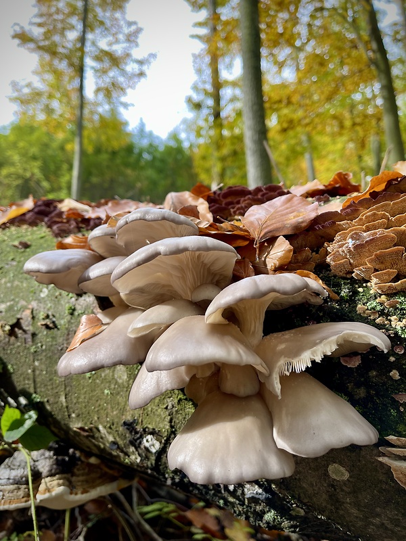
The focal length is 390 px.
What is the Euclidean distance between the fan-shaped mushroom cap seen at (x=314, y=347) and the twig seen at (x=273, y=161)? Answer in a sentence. From the fan-shaped mushroom cap seen at (x=314, y=347) to the twig seen at (x=273, y=161) it is 36.4 cm.
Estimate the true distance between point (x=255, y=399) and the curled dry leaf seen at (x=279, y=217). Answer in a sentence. A string stretched from point (x=255, y=399) to the curled dry leaf seen at (x=279, y=217) would measure 13.1 cm.
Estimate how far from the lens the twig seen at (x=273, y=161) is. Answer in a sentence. Looking through the camera, the twig seen at (x=273, y=161) is about 52.0 cm away.
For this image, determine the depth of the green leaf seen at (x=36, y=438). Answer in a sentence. The green leaf seen at (x=36, y=438) is at a depth of 32.5 cm.
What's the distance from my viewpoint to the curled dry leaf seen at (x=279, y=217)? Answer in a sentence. The distance from the camera to the curled dry leaf seen at (x=279, y=217) comes out to 28.9 cm.
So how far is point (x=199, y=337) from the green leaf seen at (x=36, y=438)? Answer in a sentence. The estimated distance from the green leaf seen at (x=36, y=438) to point (x=199, y=337) is 20.6 cm.
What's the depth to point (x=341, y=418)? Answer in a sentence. From the viewpoint of this photo, point (x=341, y=418) is 21.1 cm away.
